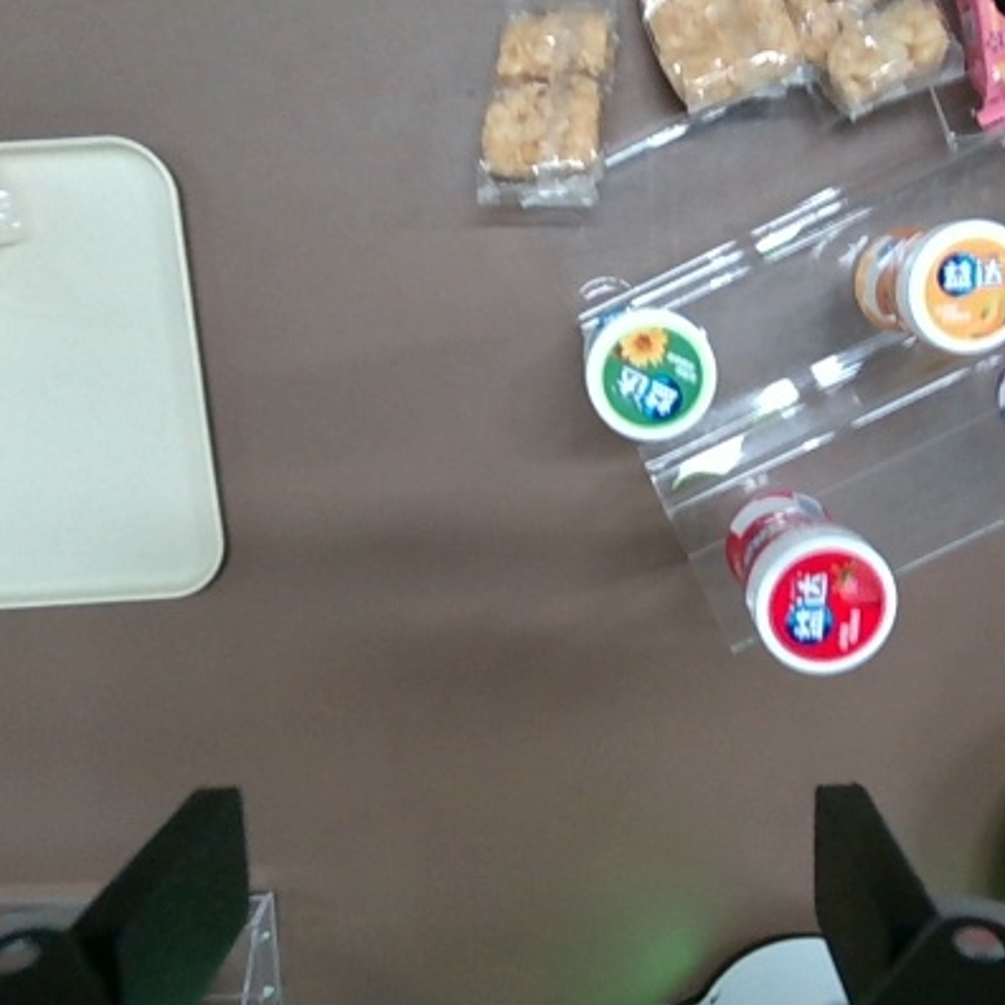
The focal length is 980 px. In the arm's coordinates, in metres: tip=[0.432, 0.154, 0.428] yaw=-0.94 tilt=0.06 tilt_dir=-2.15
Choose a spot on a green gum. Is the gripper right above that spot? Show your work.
Green gum: at (650, 371)
Spot straight below the gripper: (571, 416)
Error right in the picture ~ 0.036 m
Error up in the picture ~ 0.041 m
Picture right, in the arm's axes = (cos(yaw), sin(yaw)) = (cos(-0.94), sin(-0.94)) = (0.590, -0.808)
Picture up, in the arm's axes = (-sin(yaw), cos(yaw)) = (0.808, 0.590)
Move = error right * picture right + error up * picture up = 0.036 * (0.590, -0.808) + 0.041 * (0.808, 0.590) = (0.054, -0.005) m
Goal = tip + move = (0.432, 0.154) + (0.054, -0.005) = (0.486, 0.149) m
Length of the move = sqrt(0.054**2 + (-0.005)**2) = 0.054 m
Lined up (within 0.02 m)? 0.054 >= 0.02, so no
